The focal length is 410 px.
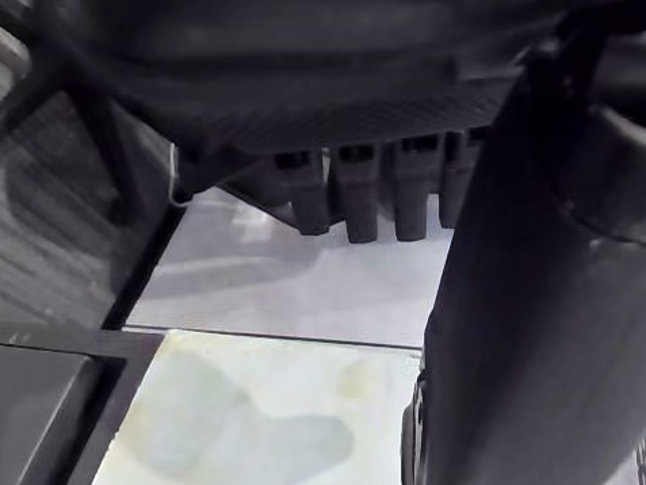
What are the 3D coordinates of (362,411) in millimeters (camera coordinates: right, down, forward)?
(16, 69, 161)

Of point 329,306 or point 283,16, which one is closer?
point 283,16

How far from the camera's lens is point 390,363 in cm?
17.0

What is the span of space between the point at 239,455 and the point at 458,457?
129 millimetres

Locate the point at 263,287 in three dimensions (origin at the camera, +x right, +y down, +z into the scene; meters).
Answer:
(-0.113, 0.090, 0.812)

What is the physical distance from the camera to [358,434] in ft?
0.513

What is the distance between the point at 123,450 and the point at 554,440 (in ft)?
0.606

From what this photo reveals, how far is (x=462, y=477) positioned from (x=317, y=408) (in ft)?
0.374

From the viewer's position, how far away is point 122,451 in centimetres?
18.1

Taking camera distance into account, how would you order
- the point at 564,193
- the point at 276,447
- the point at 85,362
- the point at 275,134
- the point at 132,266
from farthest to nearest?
the point at 132,266, the point at 85,362, the point at 276,447, the point at 275,134, the point at 564,193

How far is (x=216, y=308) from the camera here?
0.807 meters

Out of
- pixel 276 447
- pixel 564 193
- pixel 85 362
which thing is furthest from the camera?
pixel 85 362

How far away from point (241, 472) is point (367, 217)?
111mm

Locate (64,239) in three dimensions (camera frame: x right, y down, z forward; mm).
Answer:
(-444, -3, 781)

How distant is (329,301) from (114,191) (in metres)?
0.467

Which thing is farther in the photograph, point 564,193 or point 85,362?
point 85,362

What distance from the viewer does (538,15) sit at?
0.039m

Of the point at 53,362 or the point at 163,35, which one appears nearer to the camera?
the point at 163,35

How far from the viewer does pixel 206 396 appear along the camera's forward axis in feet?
0.610

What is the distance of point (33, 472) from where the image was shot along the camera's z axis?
188 mm

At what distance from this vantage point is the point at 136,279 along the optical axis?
0.888 metres

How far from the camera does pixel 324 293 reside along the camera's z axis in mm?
775

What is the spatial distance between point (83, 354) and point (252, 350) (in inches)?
3.60
